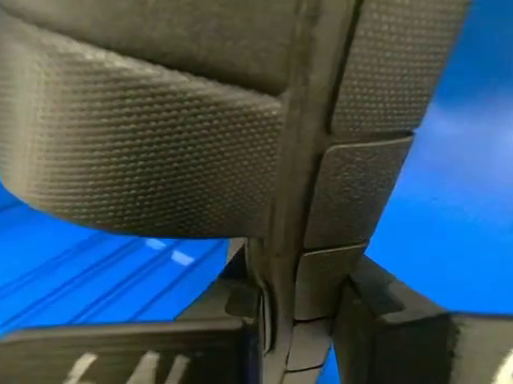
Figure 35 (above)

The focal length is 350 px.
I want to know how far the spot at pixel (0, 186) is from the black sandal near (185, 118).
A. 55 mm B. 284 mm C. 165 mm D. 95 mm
B.
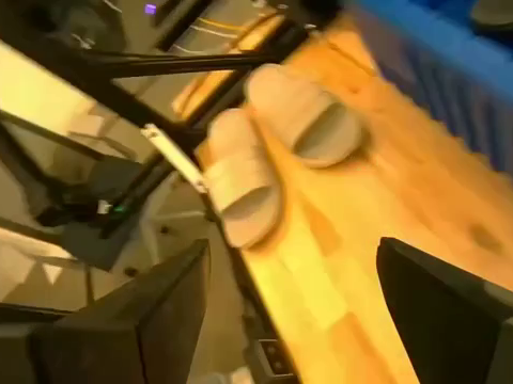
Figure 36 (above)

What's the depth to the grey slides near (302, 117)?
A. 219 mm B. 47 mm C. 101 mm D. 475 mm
D.
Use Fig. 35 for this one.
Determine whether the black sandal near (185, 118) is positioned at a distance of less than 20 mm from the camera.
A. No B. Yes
A.
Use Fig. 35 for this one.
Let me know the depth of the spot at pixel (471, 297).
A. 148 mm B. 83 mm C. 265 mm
C.
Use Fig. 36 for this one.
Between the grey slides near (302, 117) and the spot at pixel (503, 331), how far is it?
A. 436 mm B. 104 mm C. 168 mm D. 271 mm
A.
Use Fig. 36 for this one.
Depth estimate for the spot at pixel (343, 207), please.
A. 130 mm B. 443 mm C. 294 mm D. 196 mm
B.
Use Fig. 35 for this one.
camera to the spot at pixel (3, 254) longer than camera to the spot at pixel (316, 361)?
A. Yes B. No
A.
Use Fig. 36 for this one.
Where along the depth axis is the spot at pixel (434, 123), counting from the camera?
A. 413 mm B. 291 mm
A.
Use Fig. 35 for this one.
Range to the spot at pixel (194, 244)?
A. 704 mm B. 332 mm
B.
